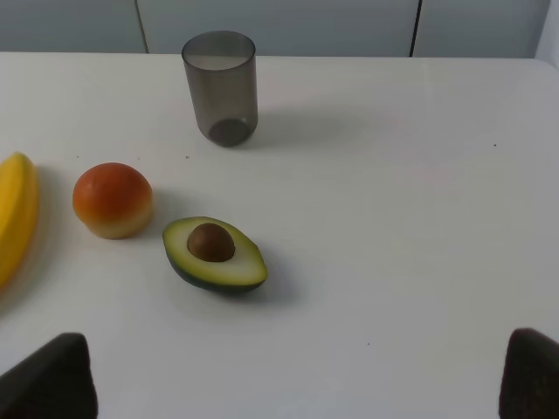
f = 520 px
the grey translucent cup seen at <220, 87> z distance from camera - 50.0 centimetres
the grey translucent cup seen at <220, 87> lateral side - left
